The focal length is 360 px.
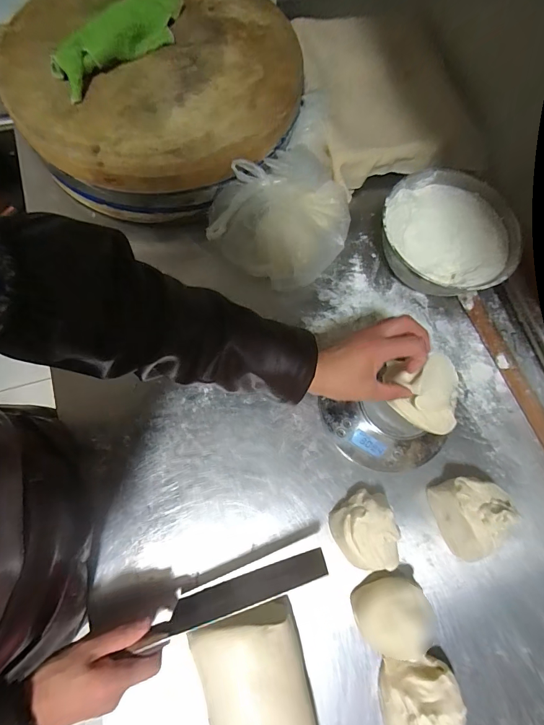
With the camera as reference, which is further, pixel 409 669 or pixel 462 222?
pixel 462 222

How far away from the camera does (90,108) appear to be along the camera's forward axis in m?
0.521

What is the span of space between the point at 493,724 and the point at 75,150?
2.959ft

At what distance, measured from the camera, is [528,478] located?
1.714ft

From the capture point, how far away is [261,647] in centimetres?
40.0

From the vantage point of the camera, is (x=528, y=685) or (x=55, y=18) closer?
(x=528, y=685)

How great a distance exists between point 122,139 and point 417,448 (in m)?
0.597

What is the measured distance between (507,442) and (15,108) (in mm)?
860

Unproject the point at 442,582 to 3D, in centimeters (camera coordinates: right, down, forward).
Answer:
(22.4, 29.0, 48.1)

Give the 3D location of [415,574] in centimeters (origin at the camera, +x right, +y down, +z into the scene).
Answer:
(19.0, 28.1, 48.3)

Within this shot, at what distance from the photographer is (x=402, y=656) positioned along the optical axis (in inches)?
16.55

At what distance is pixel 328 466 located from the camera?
0.516 metres

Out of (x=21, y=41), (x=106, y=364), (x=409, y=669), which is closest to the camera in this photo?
(x=106, y=364)

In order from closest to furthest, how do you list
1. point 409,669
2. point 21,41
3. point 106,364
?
point 106,364, point 409,669, point 21,41

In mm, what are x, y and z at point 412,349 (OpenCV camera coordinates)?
(146, -14, 377)

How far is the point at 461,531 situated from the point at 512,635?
0.468 ft

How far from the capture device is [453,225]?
0.582 meters

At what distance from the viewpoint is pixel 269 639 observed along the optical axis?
404 millimetres

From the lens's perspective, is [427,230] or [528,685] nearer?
[528,685]

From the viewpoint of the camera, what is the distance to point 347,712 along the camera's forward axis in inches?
17.79

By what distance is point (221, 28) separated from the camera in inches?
22.41

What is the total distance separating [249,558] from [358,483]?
0.582 feet

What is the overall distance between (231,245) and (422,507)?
1.528 feet
